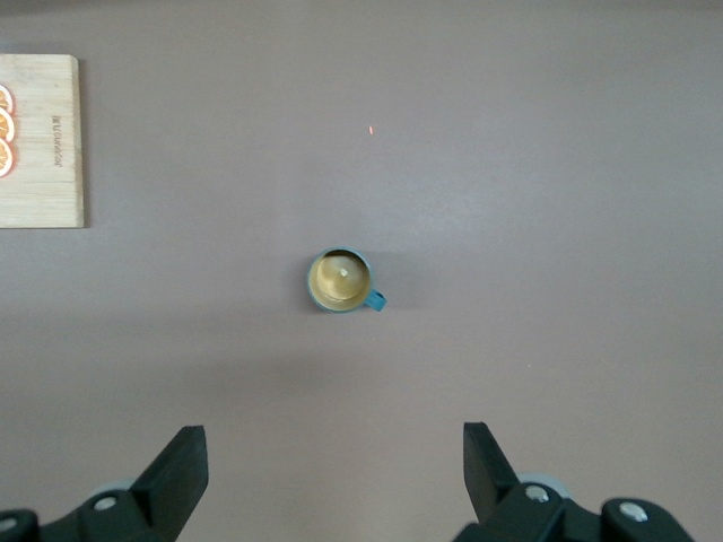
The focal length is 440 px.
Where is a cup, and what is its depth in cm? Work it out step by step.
Position in the image: (340, 279)
Opposite edges: (307, 280), (373, 280)
Size in the image = 373 − 307 = 66 px
True size ≈ 9.0 cm
Distance from the camera = focal length × true size / size in the image = 440 × 9.0 / 66 = 60.0 cm
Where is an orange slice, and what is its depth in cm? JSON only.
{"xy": [6, 153], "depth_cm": 59.5}
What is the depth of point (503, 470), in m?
0.117
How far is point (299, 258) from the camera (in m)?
0.629
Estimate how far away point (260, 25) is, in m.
0.610
